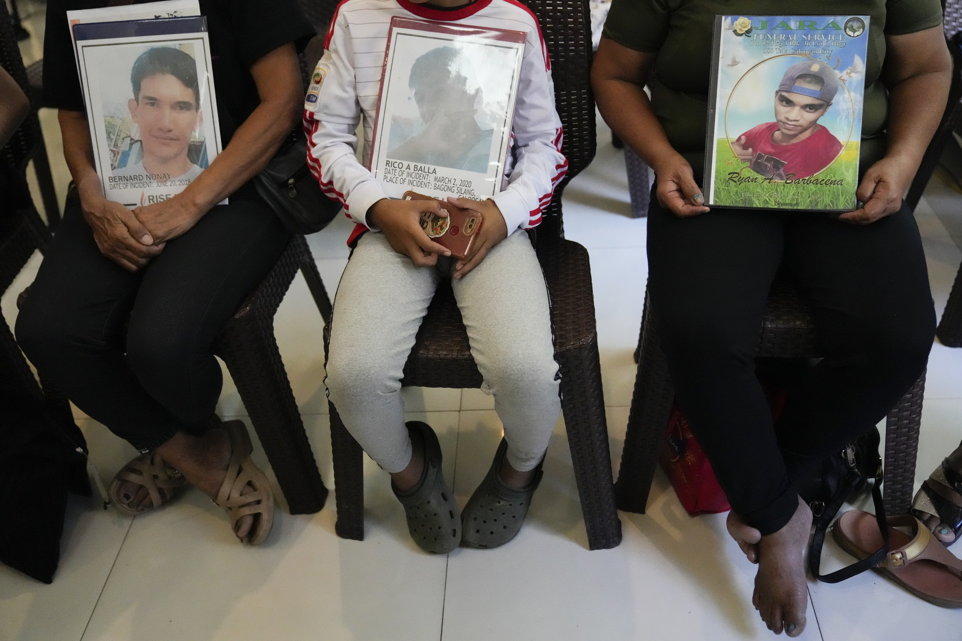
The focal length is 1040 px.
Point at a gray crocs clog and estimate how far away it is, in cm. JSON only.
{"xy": [431, 501], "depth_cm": 173.4}
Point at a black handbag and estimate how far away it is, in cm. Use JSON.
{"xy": [837, 493], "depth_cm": 170.6}
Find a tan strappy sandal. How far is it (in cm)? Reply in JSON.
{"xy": [238, 483], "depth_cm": 184.9}
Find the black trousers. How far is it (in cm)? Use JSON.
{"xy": [728, 326], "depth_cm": 150.3}
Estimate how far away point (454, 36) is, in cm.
160.2
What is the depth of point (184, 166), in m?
1.699
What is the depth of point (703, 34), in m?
1.571
